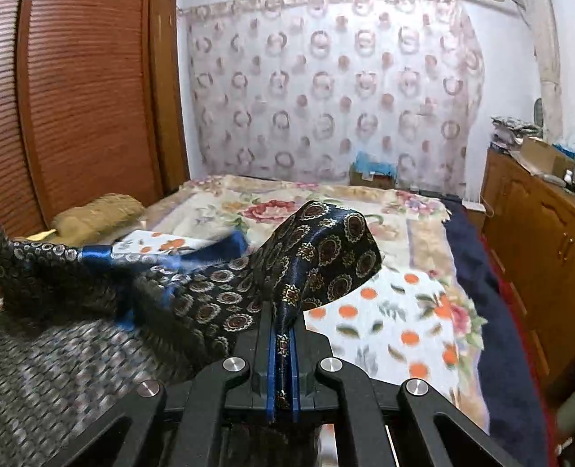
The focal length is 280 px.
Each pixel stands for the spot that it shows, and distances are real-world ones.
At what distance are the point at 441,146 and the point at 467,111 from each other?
324 millimetres

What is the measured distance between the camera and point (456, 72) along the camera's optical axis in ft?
4.48

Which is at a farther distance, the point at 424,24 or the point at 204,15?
the point at 204,15

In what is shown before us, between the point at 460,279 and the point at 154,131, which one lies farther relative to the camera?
the point at 154,131

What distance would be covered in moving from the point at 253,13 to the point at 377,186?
1.45 meters

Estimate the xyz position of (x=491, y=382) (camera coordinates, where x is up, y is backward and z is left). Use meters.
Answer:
(-0.274, -0.365, -0.383)

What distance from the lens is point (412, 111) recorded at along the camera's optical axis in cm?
158.6

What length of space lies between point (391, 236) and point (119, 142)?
1.10 m

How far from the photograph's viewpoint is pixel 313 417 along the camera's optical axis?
6.3cm

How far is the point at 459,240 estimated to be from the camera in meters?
0.86

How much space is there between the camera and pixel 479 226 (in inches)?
64.90

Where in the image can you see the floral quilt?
[395, 307]

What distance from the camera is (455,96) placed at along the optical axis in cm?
144.4

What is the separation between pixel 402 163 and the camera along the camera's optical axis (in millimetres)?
1750

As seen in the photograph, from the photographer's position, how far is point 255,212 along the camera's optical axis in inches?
42.26

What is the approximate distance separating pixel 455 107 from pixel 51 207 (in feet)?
7.13

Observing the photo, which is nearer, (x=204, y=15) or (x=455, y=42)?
(x=455, y=42)

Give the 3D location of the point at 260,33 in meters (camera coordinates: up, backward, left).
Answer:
(1.362, -1.557, 0.175)
